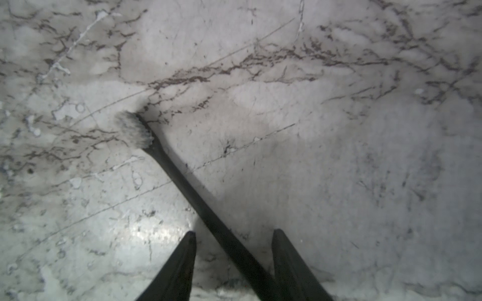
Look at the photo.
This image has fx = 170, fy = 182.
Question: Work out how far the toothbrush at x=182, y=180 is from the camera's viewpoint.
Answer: 9.5 cm

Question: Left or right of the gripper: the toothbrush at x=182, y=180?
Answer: Left

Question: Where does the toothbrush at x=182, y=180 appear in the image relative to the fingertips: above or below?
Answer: Above

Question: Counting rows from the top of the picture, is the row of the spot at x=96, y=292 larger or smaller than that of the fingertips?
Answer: Larger

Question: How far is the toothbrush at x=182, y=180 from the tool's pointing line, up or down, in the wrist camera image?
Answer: Up: 3.0 cm

